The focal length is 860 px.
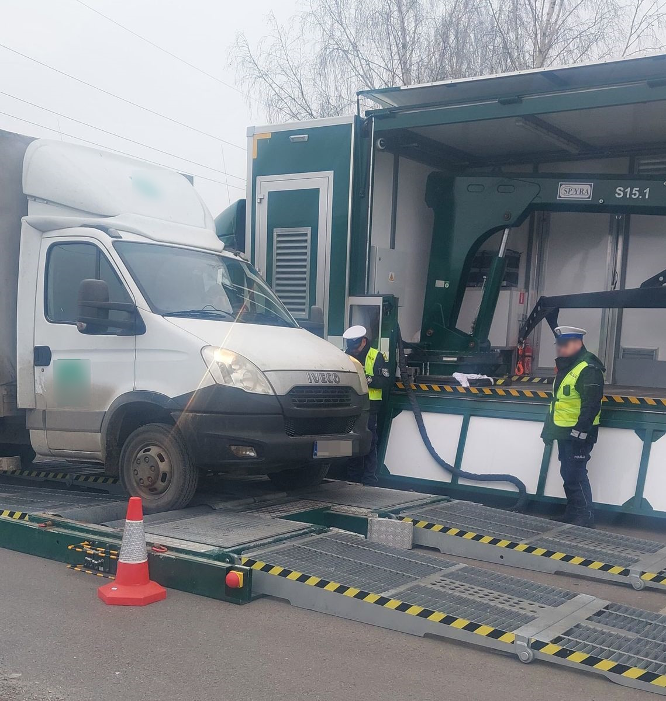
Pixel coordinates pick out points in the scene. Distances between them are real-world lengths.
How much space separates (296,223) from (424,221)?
1753 mm

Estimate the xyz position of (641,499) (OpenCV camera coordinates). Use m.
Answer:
(2.62, 1.27, 7.29)

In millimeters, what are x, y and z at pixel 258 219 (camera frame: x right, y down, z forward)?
(-855, -1504, 9867)

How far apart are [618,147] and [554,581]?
257 inches

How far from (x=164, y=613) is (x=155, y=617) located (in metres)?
0.07

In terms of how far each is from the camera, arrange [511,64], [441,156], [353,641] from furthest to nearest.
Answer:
[511,64]
[441,156]
[353,641]

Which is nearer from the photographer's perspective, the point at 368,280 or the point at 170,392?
the point at 170,392

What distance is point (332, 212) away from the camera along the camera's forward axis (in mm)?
9195

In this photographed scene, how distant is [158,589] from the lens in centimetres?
520

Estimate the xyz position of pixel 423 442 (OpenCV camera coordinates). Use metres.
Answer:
(0.89, 0.91, 8.50)

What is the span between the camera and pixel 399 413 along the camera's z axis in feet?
28.6

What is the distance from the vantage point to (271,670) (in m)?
4.18

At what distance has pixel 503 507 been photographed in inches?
328

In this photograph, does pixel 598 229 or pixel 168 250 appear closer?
pixel 168 250

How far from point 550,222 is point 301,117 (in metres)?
15.4

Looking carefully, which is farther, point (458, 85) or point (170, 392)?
point (458, 85)

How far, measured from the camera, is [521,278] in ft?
37.6

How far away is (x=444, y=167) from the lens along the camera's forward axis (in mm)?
10820

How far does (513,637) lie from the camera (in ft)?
14.2

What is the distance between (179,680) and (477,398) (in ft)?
15.8

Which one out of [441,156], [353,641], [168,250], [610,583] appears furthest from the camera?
[441,156]

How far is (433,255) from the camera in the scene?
1034 centimetres

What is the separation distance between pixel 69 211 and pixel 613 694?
5650 mm
